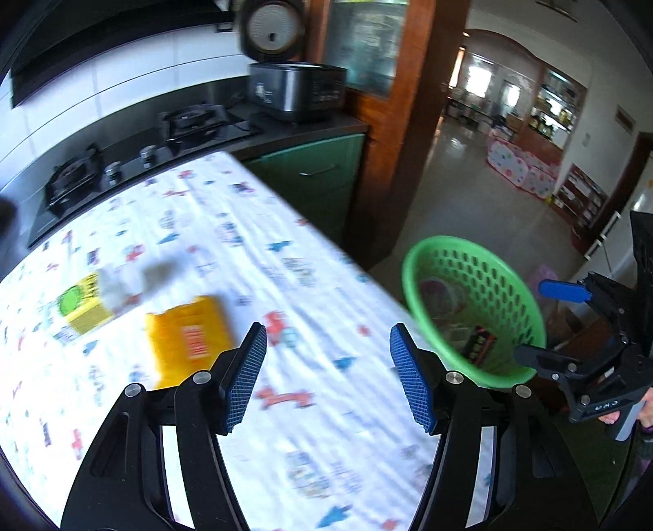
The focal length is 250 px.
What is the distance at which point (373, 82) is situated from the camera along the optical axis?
76.6cm

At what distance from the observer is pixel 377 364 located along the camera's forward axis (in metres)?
0.23

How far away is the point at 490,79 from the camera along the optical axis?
10.336ft

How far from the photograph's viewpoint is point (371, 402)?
7.94 inches

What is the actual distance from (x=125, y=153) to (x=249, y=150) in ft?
1.42

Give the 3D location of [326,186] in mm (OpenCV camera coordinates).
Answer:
(-7, -271, 851)

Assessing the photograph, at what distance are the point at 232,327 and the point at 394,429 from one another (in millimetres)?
185

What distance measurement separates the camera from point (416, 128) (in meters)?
0.76

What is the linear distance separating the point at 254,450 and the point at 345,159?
33.42 inches

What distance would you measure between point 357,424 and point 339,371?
54 millimetres

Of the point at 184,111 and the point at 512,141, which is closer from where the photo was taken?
the point at 184,111

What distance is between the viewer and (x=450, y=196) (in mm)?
2044

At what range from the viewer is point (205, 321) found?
218 millimetres

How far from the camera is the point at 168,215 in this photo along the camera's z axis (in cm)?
33.6

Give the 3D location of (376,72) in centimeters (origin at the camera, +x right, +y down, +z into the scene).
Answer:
(18.0, -71.8, 73.6)

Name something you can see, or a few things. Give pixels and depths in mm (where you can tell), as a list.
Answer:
- yellow-green carton [81, 306]
- counter [253, 253]: 304 mm
- yellow snack packet [189, 339]: 196 mm

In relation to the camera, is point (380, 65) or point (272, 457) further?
point (380, 65)

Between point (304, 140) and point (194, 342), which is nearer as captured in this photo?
point (194, 342)
